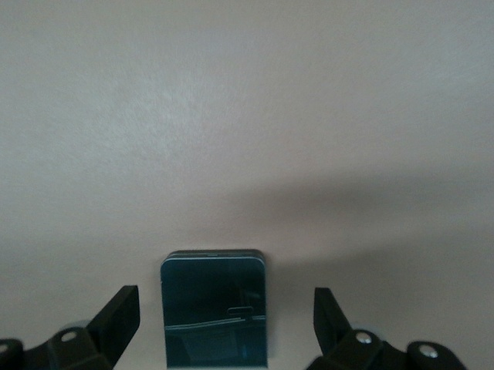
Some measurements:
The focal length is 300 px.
In the photo, the phone is found to the left of the gripper.
The camera is separated from the phone by 0.204 m.
